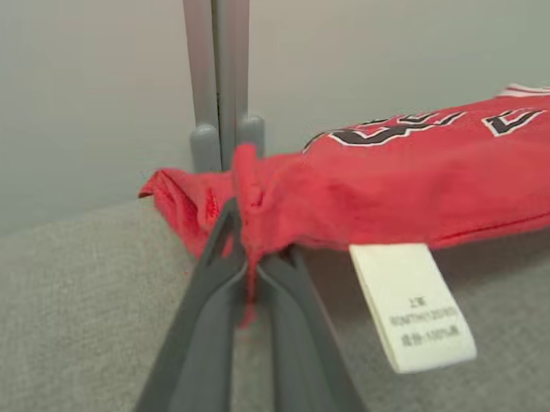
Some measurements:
camera to point [163, 88] longer than camera to point [33, 285]? Reply YES or NO.
YES.
Compare the depth of point [419, 89] and point [373, 367]; which is closer to the camera? Use a full sentence.
Of point [419, 89] and point [373, 367], nearest the camera position is point [373, 367].
distance point [163, 88] and point [373, 367]
I need it in cm. Use a full sentence.
The vector from point [163, 88] to point [373, 367] has a length of 40.2 centimeters.
How far from the camera would you say point [499, 355] is in cm? Use a full sentence.
Point [499, 355] lies at roughly 15.9 centimeters from the camera.
Estimate the camera's range to point [75, 205]. I need it in cm. Use a full sentence.
Seen from the camera, point [75, 205] lies at a depth of 49.7 centimeters.
From this vantage point, how far off is point [38, 187] in cm? Use a full sentence.
As far as I can tell, point [38, 187] is 46.0 centimeters from the camera.
